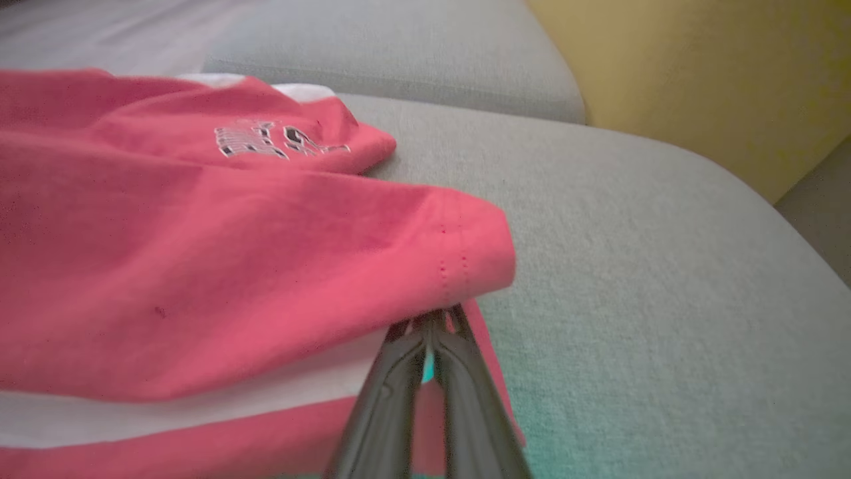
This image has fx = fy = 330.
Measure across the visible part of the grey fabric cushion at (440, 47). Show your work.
Physical size: about 47.8 cm
Opposite edges: (240, 21), (564, 63)
Size in pixels = sqrt((564 - 240)^2 + (63 - 21)^2) = 327 px
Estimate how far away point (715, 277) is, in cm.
19.4
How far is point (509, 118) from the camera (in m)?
0.321
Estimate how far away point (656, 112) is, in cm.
40.3
